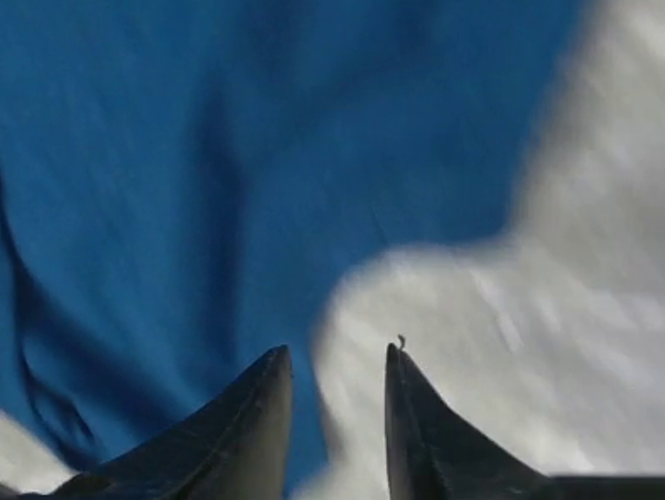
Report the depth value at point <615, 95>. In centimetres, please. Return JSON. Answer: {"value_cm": 16.0}
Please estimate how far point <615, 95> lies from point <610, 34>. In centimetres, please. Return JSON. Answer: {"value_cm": 1.5}
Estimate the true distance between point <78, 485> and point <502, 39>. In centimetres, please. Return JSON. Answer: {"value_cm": 13.6}
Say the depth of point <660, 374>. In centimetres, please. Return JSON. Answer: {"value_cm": 19.8}
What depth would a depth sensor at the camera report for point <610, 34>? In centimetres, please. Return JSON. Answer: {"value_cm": 15.3}
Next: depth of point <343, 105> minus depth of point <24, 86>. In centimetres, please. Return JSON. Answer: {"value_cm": -3.1}
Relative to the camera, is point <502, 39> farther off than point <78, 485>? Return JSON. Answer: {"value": true}
